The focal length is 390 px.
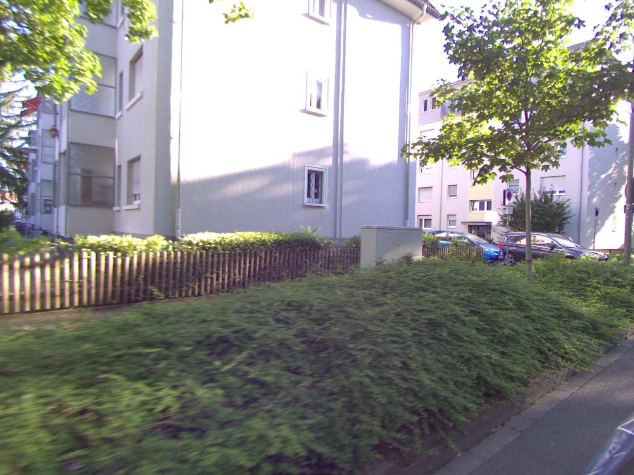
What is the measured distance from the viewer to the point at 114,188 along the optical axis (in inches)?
544

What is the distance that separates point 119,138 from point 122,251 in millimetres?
8356

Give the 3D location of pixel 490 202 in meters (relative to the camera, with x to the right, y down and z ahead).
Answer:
(16.62, -3.20, 37.78)

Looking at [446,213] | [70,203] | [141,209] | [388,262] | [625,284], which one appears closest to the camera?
[388,262]

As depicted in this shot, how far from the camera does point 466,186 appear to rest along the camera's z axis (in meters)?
35.9

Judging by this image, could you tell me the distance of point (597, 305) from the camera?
670 cm

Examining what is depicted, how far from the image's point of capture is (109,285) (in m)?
6.68

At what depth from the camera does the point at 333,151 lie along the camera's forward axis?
13.8 meters

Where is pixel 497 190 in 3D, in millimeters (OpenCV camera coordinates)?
(15418, -3885, 33681)

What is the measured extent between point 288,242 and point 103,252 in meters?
3.57

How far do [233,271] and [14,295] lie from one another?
11.1ft

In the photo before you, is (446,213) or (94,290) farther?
(446,213)

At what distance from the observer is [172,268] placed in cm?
684

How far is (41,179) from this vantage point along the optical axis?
24.8 m

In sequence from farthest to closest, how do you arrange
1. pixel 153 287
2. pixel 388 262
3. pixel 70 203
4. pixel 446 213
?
1. pixel 446 213
2. pixel 70 203
3. pixel 153 287
4. pixel 388 262

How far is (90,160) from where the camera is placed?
13.4m

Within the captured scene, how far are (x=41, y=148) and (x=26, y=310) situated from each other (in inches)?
944

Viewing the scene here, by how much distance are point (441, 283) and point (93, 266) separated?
519 centimetres

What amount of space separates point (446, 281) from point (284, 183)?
845 centimetres

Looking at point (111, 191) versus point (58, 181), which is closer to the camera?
point (111, 191)

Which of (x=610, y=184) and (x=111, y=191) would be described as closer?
(x=111, y=191)

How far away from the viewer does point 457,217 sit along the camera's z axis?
3669cm

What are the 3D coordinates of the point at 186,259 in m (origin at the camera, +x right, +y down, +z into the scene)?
(-2.33, 0.37, 7.03)
